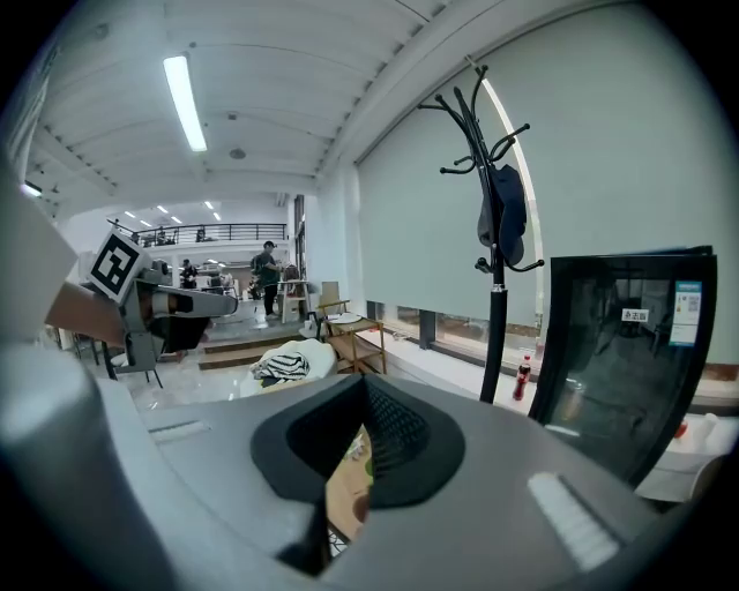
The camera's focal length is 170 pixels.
**Question:** Quick one: depth of the spot at pixel [315, 214]? Use feet. Just the number.
**Answer:** 9.3

**Question:** What's the depth of the spot at pixel [372, 179] in this frame? Use feet. Just the number.
**Answer:** 5.6

**Question:** At what distance from the camera does the spot at pixel [229, 350] appear? Use feet. Just the number.
**Answer:** 6.1

**Question:** How much further from the lens than the spot at pixel [443, 249] is the spot at pixel [290, 303]? Use feet. Just the number.
**Answer:** 5.6

**Question:** depth from camera for the spot at pixel [373, 180]
Use feet. Just the number.
**Answer:** 5.5

**Question:** what is distance of the spot at pixel [216, 331] to the camera
Use feet. Just the number.
**Answer:** 7.6

